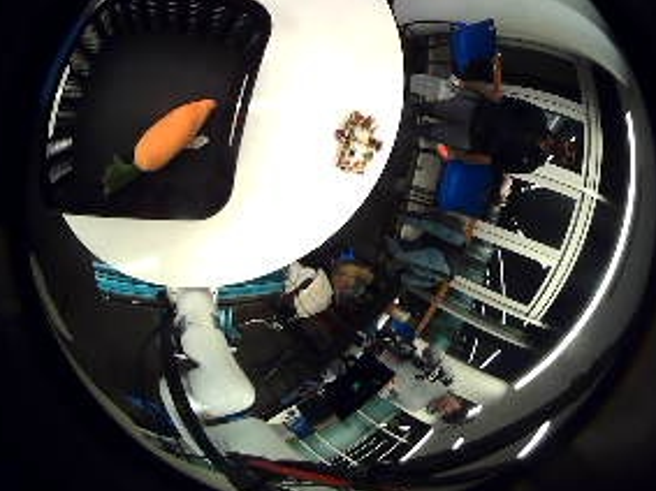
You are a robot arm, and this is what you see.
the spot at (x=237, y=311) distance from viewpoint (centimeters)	139
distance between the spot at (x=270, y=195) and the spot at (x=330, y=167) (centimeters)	18
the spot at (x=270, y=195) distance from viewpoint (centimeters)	37
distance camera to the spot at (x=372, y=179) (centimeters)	55
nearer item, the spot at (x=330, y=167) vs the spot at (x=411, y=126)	spot at (x=330, y=167)
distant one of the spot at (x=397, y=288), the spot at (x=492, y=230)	spot at (x=492, y=230)
